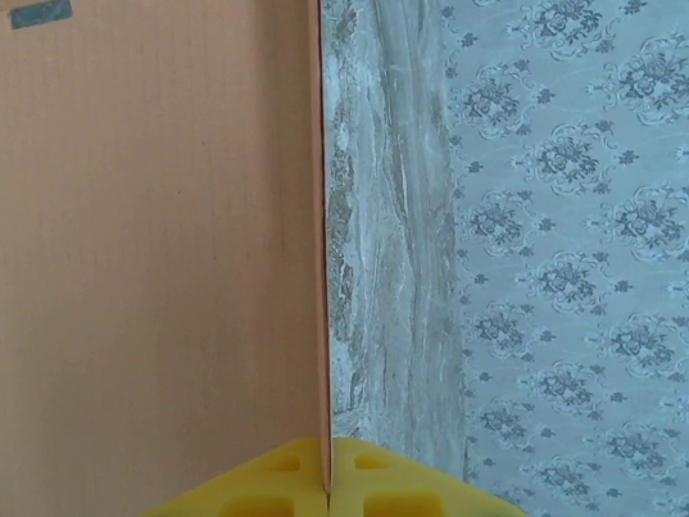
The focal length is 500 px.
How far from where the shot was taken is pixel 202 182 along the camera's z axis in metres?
0.15

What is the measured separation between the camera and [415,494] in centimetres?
7.1

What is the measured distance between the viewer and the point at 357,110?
0.33m

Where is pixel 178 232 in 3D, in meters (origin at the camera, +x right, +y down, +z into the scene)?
(-0.050, -0.008, 0.149)

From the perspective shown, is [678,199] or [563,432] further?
[563,432]

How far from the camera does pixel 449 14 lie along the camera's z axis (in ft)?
1.54

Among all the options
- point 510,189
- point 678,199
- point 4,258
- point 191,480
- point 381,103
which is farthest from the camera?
point 510,189

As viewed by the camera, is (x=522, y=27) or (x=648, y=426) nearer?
(x=522, y=27)

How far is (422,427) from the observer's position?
1.470 feet

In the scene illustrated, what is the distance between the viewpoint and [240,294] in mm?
144

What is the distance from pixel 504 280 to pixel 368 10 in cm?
30.0

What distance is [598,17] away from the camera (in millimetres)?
417

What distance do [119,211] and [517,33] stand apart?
0.41m

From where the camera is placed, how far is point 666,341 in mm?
463

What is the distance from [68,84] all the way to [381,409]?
0.30m

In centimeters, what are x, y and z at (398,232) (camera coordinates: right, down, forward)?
(4.1, -2.0, 38.9)

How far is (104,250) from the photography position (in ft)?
0.52

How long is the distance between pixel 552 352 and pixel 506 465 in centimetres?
16.2

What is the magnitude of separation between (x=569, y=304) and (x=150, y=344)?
441 millimetres

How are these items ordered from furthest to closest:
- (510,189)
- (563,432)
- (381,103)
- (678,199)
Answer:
(563,432) > (510,189) > (678,199) > (381,103)

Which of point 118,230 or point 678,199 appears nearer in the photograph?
point 118,230

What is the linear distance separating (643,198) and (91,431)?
0.45 m

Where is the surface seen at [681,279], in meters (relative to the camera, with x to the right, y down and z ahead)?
(0.292, 0.018, 0.442)
